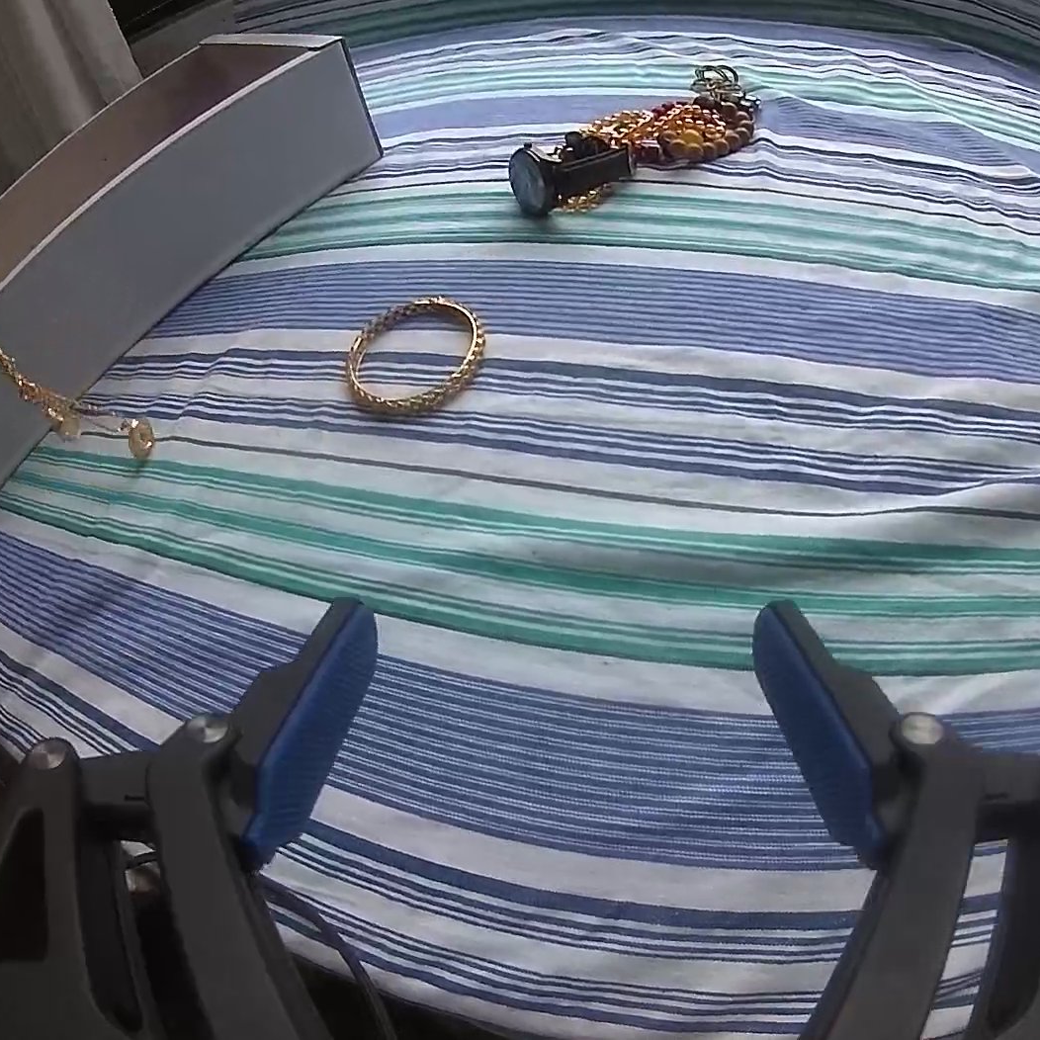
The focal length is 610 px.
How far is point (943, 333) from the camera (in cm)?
24.6
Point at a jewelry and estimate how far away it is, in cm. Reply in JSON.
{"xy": [431, 399], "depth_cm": 26.0}
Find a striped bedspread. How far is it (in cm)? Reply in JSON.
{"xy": [958, 368], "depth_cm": 23.4}
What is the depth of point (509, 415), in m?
0.25
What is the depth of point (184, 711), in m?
0.19
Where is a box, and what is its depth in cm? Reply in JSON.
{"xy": [244, 131], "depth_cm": 30.8}
